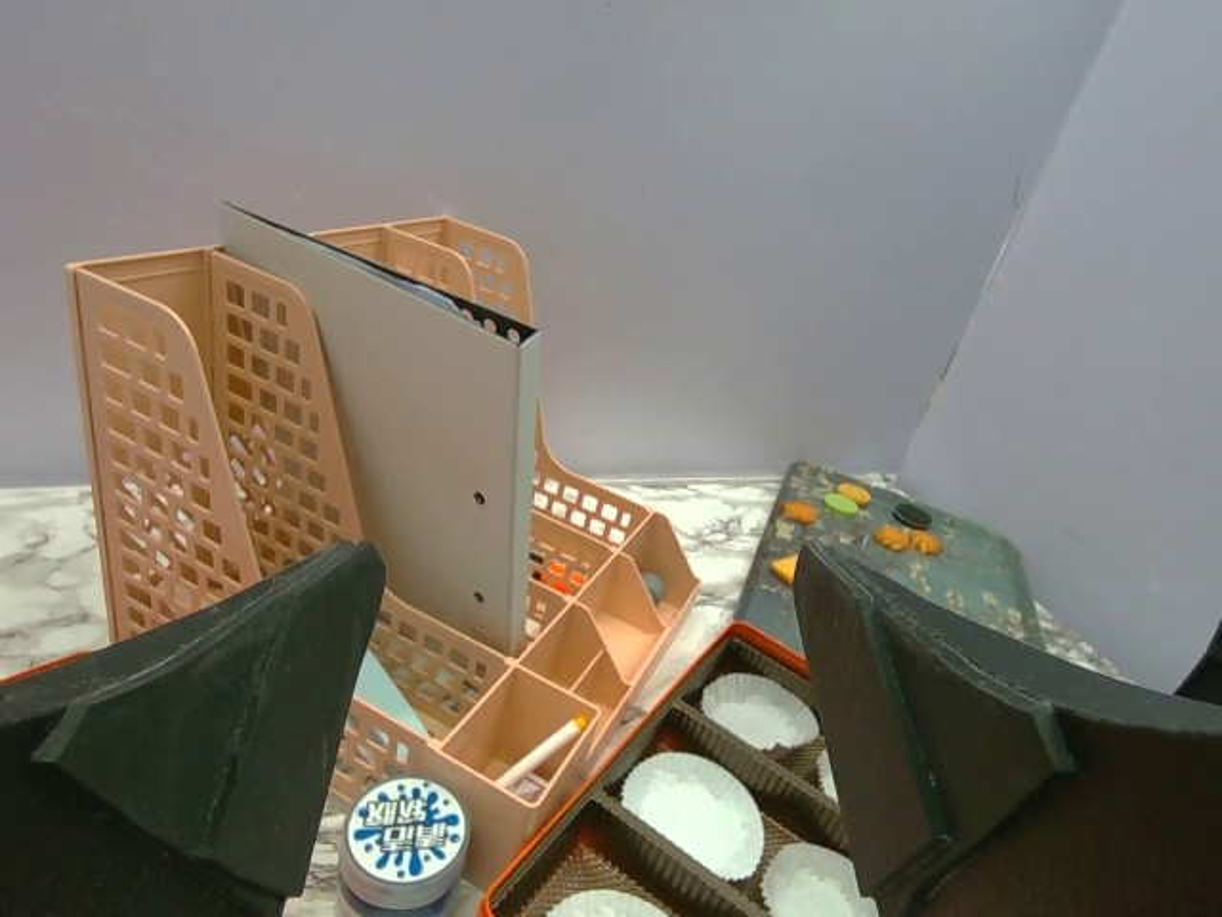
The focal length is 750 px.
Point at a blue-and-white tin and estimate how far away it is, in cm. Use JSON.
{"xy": [405, 845], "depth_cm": 37.3}
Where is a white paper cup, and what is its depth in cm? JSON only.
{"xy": [739, 702], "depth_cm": 60.0}
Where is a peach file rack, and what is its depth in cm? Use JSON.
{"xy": [222, 482], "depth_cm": 39.4}
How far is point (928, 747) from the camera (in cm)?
9.0
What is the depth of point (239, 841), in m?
0.096
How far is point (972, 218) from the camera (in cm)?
91.4
